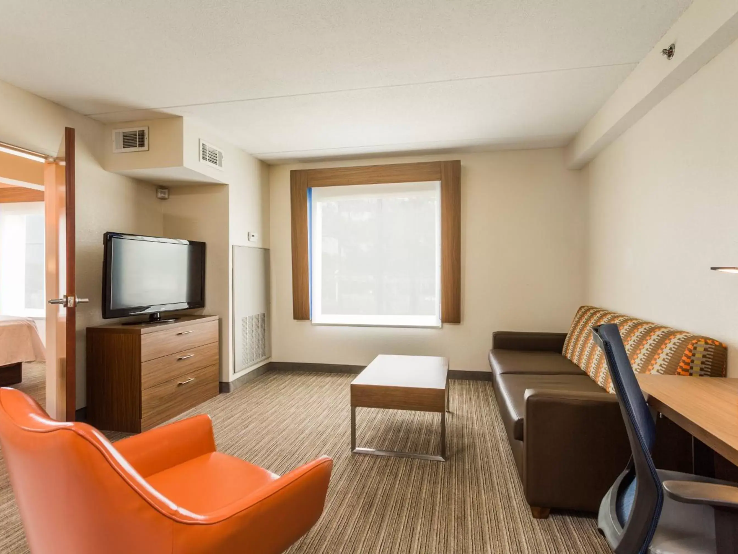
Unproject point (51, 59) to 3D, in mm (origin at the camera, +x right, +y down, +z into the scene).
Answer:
(-1920, -1320, 2231)

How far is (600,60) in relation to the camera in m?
2.16

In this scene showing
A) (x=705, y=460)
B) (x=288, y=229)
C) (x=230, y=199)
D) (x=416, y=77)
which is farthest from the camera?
(x=288, y=229)

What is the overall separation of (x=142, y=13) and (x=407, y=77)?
1.51m

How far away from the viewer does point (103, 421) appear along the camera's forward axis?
285 cm

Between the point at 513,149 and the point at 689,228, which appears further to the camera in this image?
the point at 513,149

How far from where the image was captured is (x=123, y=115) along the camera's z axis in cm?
303

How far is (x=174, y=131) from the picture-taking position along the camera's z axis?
3081mm

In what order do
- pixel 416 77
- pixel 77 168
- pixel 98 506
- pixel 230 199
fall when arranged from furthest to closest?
pixel 230 199 → pixel 77 168 → pixel 416 77 → pixel 98 506

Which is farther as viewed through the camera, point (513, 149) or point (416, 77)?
point (513, 149)

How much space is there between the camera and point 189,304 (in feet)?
11.4

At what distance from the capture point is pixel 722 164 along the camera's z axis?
1.65 m

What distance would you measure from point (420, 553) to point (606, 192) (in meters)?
3.14

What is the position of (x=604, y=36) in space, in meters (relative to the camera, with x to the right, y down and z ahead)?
(1.32, -1.34, 1.93)

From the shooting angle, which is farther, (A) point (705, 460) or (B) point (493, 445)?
(B) point (493, 445)

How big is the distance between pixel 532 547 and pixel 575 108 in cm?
301

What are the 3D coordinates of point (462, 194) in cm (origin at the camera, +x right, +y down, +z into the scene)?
(105, -93, 393)

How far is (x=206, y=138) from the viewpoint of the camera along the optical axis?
3329 mm

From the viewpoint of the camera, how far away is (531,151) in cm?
375

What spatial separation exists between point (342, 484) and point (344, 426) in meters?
0.75

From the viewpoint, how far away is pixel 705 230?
1.79 metres

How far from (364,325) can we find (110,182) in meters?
2.79

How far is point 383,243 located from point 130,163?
2529 mm
